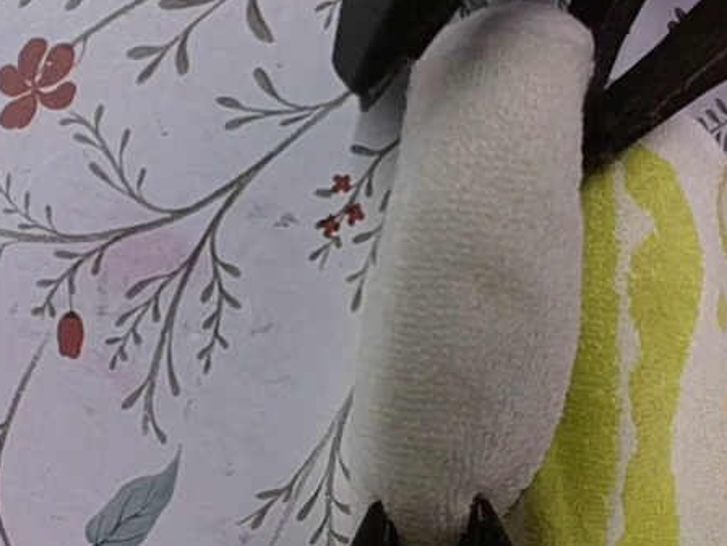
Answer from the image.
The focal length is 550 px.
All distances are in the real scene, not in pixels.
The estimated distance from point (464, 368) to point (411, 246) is 2 centimeters.
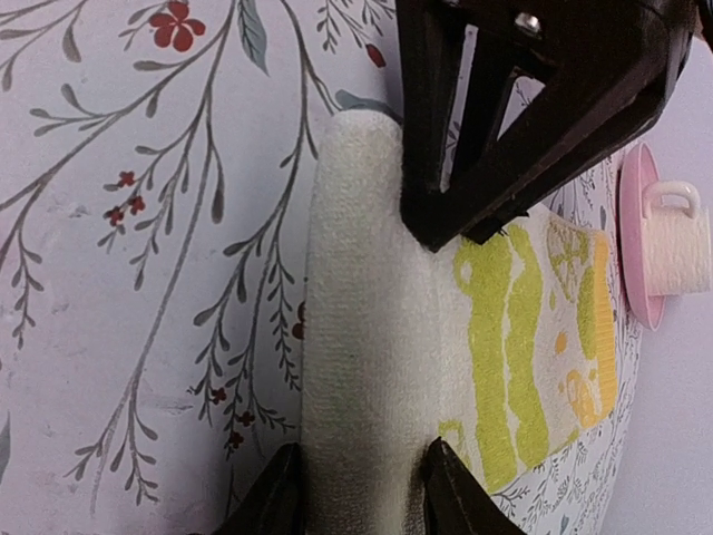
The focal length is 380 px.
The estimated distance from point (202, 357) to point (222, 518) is 5 centimeters.
